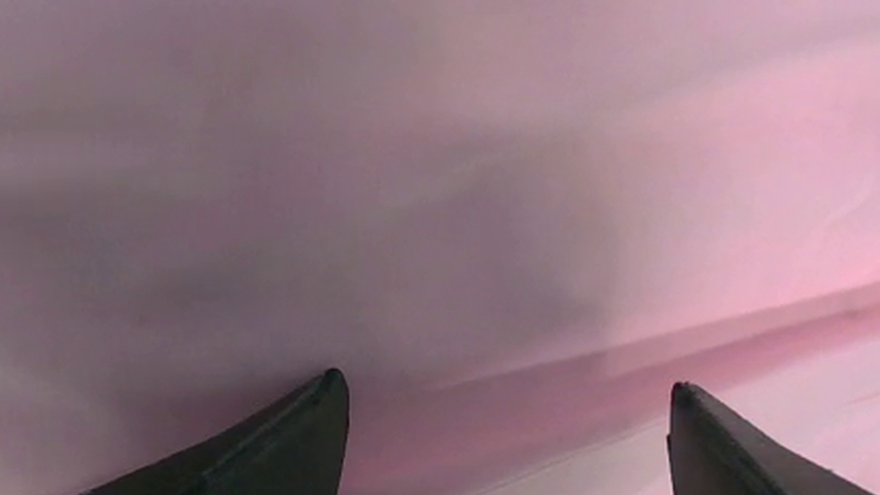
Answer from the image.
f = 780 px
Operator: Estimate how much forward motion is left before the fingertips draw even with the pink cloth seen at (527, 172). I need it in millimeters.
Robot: Measured along the approach axis, the fingertips are short of the pink cloth seen at (527, 172) by 37mm.
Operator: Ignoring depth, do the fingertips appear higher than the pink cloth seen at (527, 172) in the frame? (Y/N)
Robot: N.
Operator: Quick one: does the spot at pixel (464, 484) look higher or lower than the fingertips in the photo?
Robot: In the photo, the spot at pixel (464, 484) appears lower than the fingertips.
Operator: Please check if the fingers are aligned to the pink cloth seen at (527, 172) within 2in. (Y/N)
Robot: Y
